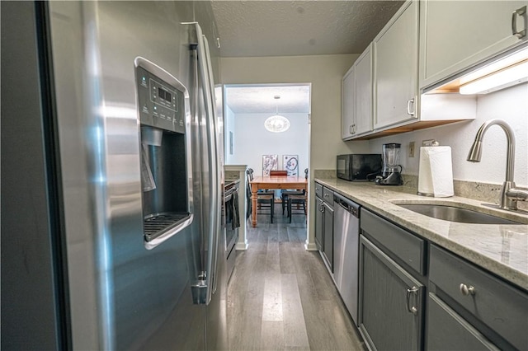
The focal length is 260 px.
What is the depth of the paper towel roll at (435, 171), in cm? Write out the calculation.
Opposite edges: (436, 145), (436, 197)
Actual size ≈ 30.2 cm
Apparent size = 197 - 145 = 52 px
Distance from the camera = focal length × actual size / apparent size = 260 × 30.2 / 52 = 151.0 cm
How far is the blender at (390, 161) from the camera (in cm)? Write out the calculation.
Opposite edges: (389, 143), (389, 185)
Actual size ≈ 39.2 cm
Apparent size = 185 - 143 = 42 px
Distance from the camera = focal length × actual size / apparent size = 260 × 39.2 / 42 = 242.7 cm
